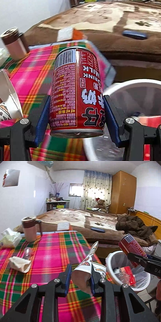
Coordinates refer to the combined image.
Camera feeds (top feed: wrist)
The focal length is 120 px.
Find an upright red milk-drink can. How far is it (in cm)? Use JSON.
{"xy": [78, 95], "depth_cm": 9.0}
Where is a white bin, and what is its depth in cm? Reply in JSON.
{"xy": [146, 83], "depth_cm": 24.7}
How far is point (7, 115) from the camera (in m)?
0.140
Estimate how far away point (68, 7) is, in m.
2.357
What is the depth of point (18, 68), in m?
0.427
